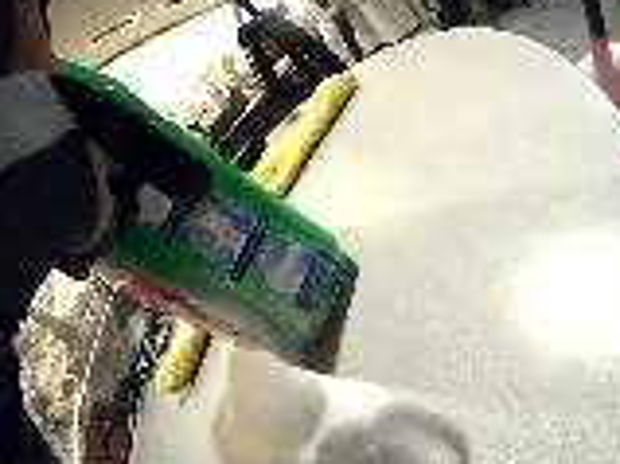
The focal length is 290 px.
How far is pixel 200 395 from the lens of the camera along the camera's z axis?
25.6cm

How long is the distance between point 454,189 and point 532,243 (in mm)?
50

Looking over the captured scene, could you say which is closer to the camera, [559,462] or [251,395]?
[559,462]

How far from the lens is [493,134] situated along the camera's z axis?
115 mm

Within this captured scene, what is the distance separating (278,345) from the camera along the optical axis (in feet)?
0.46

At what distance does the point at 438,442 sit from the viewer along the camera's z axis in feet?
0.24

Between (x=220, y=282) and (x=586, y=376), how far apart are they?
130 mm

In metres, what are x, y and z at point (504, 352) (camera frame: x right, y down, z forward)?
(0.054, 0.037, 0.069)

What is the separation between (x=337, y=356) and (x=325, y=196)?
12.6 cm

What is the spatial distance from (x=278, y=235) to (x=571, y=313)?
11.5cm

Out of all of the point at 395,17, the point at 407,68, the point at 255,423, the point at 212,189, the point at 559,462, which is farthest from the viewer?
the point at 395,17

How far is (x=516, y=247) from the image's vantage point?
0.08 meters

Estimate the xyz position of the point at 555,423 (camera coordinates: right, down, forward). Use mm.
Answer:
(57, 51, 47)

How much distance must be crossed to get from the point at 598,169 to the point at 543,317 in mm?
56

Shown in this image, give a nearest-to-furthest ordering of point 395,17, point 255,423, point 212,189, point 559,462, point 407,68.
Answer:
point 559,462
point 212,189
point 255,423
point 407,68
point 395,17

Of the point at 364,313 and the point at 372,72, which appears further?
the point at 372,72

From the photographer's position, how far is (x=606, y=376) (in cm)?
4.1

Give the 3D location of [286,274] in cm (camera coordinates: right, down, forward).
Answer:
(-1.1, 1.9, 13.4)

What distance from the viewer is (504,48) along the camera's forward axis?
5.74 inches

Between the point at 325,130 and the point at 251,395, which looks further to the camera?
the point at 325,130

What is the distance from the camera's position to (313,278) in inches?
5.47

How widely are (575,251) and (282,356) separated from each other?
13.8 centimetres

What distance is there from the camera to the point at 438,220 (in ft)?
0.39
